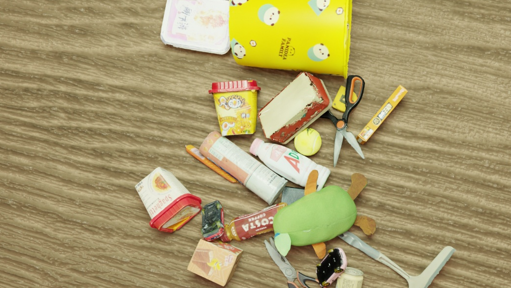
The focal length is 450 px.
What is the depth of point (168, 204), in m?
1.016
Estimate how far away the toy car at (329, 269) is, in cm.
104.0
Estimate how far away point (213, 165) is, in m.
1.101
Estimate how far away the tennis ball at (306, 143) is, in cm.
108.0
